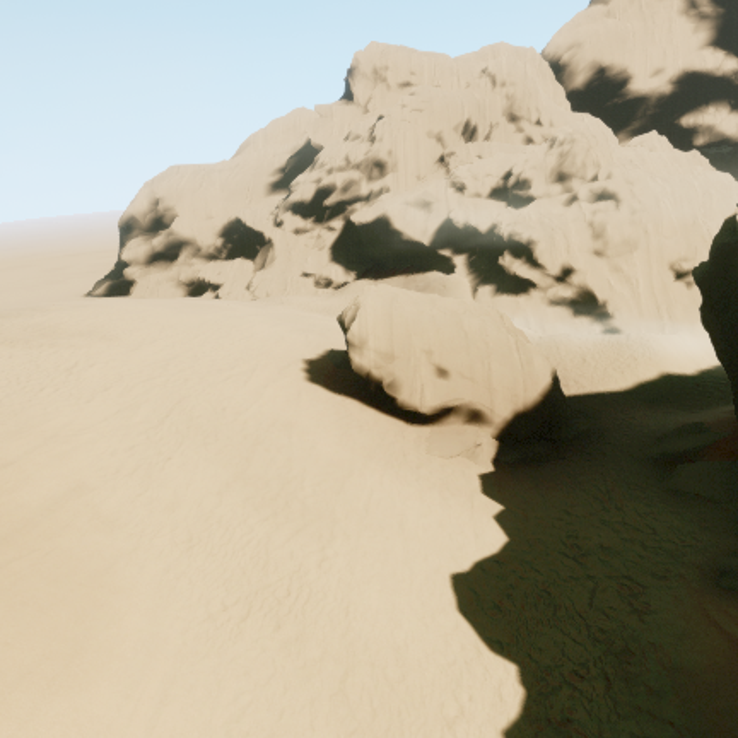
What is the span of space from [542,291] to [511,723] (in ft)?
110

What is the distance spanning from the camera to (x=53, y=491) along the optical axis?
13.7 meters

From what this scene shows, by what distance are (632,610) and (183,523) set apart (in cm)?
1126

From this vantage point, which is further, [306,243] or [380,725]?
[306,243]

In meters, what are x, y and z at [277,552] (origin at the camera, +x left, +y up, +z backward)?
(2.30, -4.61, -13.31)

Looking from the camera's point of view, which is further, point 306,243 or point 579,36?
point 579,36

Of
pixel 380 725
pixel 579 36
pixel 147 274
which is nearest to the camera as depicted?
pixel 380 725

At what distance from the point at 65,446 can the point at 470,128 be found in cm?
5892

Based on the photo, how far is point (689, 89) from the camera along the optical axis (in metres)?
76.1

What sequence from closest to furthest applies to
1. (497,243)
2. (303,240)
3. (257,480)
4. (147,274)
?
(257,480) < (497,243) < (303,240) < (147,274)

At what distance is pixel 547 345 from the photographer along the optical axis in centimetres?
3436

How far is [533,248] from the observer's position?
41.3 metres

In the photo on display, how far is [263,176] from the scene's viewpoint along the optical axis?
7460 cm

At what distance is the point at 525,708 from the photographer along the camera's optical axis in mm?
10488

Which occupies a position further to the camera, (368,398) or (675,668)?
(368,398)

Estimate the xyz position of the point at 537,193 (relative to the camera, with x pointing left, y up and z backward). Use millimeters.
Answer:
(-13747, 14261, -46551)

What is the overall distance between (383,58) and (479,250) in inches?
1459

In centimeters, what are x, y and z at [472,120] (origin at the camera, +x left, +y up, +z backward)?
(-1116, 2698, -6219)

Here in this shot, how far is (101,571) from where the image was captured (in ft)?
38.3

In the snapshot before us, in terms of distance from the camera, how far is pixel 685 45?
77.6m

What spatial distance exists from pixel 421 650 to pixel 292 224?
56.7 m

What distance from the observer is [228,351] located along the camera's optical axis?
26637 mm

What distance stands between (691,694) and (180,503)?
12304mm
